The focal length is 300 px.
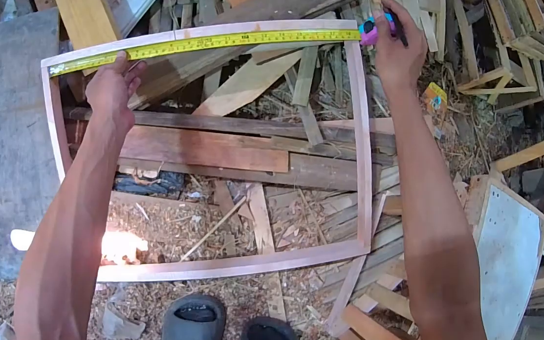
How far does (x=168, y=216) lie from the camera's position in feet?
1.599

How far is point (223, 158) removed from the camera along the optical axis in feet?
1.629

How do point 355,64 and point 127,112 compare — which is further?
point 355,64

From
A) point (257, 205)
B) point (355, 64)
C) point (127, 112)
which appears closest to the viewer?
point (127, 112)

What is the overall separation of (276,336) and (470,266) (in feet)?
1.231

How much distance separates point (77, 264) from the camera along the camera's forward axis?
0.211 metres

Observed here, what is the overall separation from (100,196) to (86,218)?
3.5 centimetres

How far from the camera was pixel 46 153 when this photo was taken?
0.395 meters

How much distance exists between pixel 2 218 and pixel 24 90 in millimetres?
237

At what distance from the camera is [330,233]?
1.848ft

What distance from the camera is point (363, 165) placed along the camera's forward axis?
0.469m

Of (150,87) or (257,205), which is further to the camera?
(257,205)

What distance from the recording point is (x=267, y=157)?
512mm

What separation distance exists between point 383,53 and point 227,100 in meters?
0.273

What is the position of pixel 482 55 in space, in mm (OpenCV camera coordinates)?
(737, -370, 793)

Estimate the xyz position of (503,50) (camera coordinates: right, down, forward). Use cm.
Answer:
(56.5, -26.6, 51.8)

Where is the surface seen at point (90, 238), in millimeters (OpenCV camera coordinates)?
(-163, 66, 235)

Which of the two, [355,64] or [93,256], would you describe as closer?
[93,256]

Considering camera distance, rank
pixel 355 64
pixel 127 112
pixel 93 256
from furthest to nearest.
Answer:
pixel 355 64 > pixel 127 112 > pixel 93 256

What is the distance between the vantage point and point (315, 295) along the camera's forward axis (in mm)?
542

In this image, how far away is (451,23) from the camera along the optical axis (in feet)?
2.120

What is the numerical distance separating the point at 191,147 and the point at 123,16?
0.906ft

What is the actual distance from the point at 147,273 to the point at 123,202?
0.425 ft
